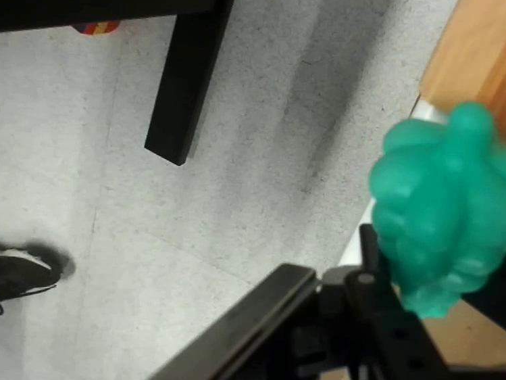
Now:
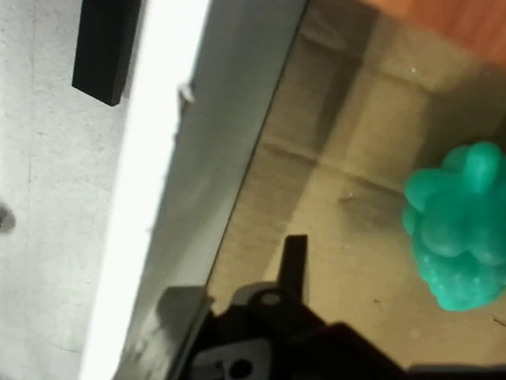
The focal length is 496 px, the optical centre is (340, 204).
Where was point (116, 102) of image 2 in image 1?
[182, 161]
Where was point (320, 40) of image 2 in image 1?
hidden
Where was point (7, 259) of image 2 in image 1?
[61, 304]
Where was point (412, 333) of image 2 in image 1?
[499, 352]
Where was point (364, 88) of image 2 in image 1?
hidden
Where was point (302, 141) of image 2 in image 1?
hidden
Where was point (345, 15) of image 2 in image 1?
hidden
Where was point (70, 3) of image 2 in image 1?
[148, 76]
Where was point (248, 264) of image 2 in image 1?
hidden
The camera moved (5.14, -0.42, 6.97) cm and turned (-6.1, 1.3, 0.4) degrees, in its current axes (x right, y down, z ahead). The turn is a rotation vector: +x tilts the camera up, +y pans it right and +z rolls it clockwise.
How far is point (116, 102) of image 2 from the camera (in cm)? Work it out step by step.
In image 1: (182, 161)
Lens distortion: small
With the camera's turn undone = (182, 161) rotated by (6.1, -1.3, -0.4) degrees = (167, 108)
Parallax in x = 167 − 116 = 51 px
Pixels from centre = 167 − 340 = -173 px
Depth = (focal length × move right − pixels from centre × move ahead) ÷ parallax = (496 × 5.14 − (-173) × 6.97) ÷ 51 = (2549.44 − (-1205.81)) ÷ 51 = 3755.25 ÷ 51 = 73.6 cm
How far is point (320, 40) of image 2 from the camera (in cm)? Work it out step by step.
In image 1: hidden, so can't triangulate
Depth ≈ 15.4 cm
